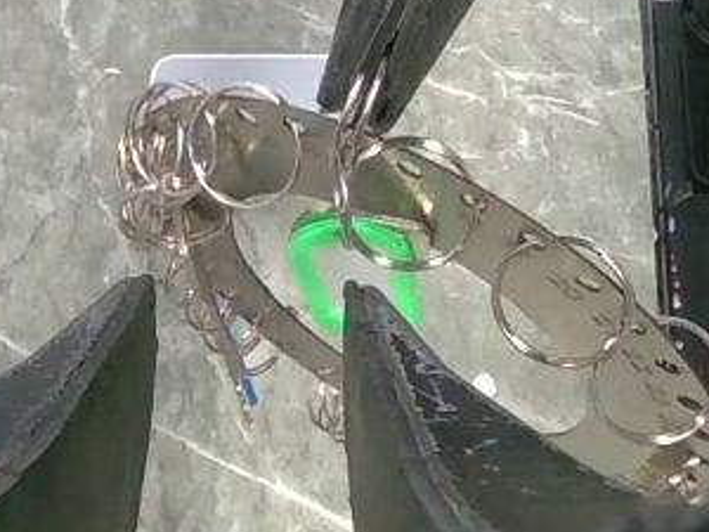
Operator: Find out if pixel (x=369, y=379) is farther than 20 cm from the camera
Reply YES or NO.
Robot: NO
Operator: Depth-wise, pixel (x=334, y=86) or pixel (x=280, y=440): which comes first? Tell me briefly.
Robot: Should be pixel (x=334, y=86).
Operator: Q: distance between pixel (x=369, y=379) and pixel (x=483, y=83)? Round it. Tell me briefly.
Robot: Estimated: 43 cm.
